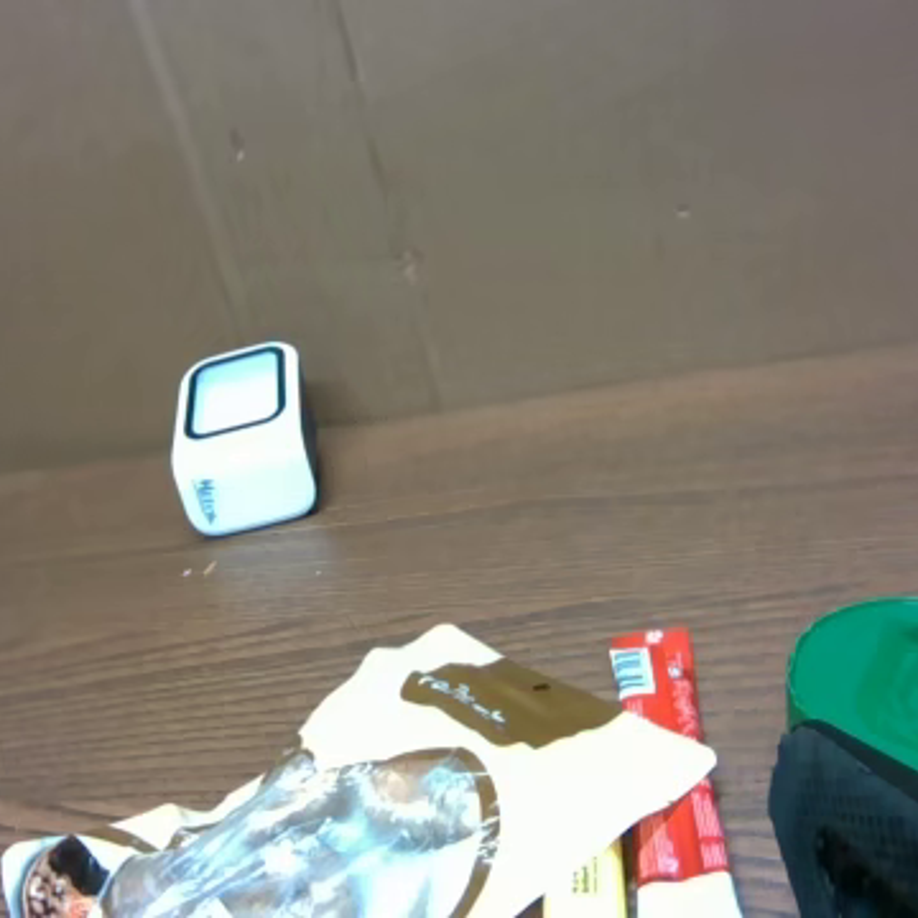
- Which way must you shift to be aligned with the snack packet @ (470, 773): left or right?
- Right.
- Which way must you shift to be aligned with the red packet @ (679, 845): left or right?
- Right.
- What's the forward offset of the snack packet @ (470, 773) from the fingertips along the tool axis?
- ~5.6 in.
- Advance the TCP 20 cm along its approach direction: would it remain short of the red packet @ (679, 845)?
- No.
